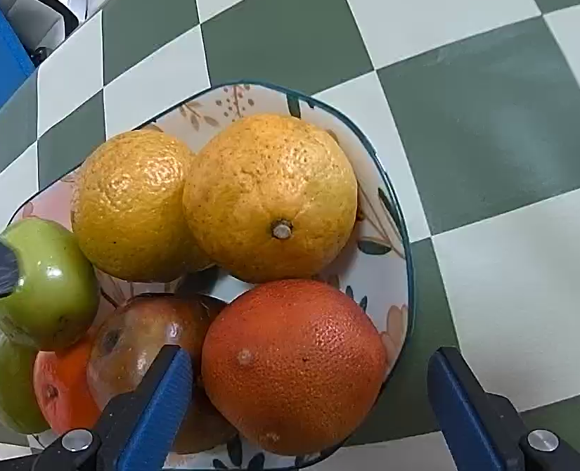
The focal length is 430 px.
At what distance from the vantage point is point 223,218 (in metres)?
0.124

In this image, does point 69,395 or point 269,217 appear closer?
point 269,217

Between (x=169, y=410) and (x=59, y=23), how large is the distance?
104.6 cm

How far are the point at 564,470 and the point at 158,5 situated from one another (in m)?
0.293

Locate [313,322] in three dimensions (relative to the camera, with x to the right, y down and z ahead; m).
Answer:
(0.006, 0.023, 0.111)

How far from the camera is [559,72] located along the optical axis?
0.140 metres

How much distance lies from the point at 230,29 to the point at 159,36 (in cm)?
5.4

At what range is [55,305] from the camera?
14.6 centimetres

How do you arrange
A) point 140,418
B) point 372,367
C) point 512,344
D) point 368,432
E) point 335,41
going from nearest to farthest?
point 140,418 → point 372,367 → point 512,344 → point 368,432 → point 335,41

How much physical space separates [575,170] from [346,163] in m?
0.089

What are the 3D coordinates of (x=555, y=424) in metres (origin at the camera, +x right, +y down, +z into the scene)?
(0.100, 0.072, 0.131)

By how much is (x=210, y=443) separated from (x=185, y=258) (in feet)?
0.227

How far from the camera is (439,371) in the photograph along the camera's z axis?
9.9cm

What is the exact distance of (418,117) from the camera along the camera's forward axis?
0.165 metres

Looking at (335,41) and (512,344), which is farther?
(335,41)

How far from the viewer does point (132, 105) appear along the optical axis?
0.236m

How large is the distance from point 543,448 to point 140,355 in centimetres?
11.4

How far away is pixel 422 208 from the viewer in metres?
0.162

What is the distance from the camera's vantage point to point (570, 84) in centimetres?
13.8

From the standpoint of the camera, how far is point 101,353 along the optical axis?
0.135 m

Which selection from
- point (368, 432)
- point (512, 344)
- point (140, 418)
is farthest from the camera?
point (368, 432)

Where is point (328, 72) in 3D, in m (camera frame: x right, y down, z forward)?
(0.017, -0.073, 0.184)
